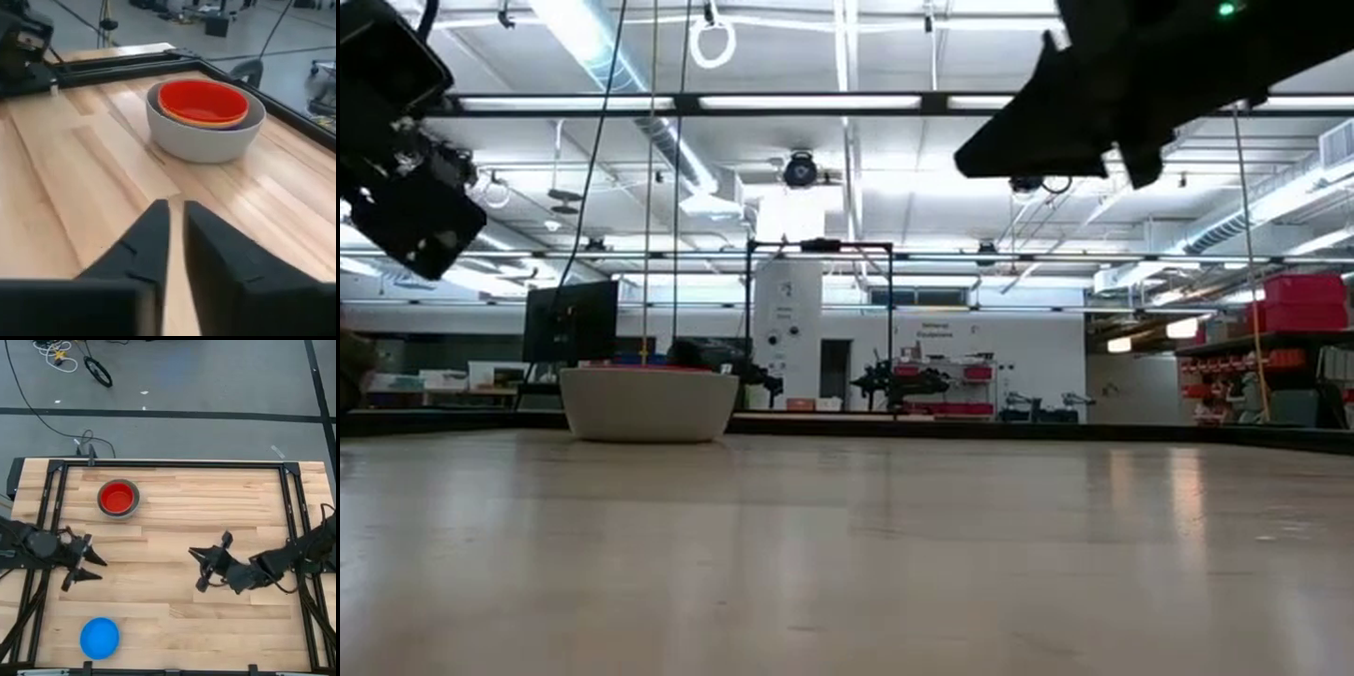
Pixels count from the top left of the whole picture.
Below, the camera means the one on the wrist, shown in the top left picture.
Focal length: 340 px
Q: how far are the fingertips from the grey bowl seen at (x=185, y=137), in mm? That's about 297 mm.
